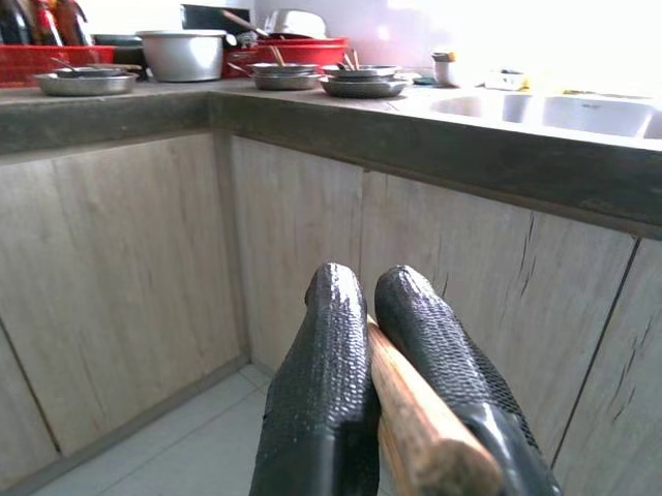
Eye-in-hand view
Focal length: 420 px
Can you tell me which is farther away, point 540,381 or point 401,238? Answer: Point 401,238.
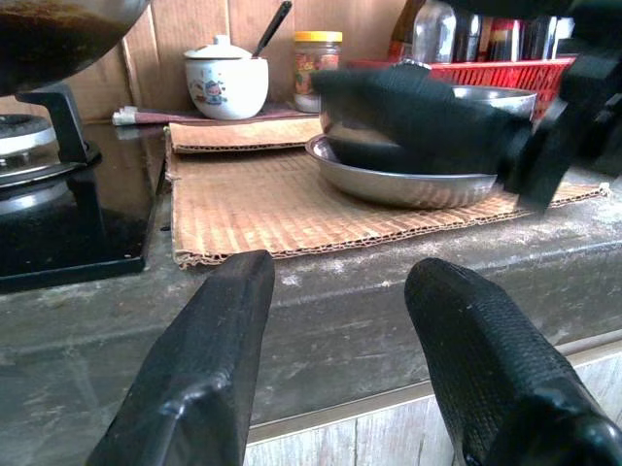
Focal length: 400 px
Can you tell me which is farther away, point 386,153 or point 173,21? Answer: Point 173,21.
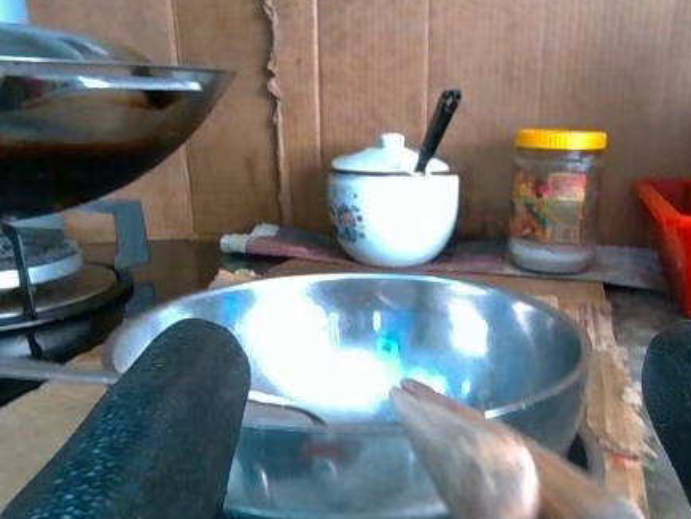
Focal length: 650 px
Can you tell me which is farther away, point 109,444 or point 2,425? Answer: Point 2,425.
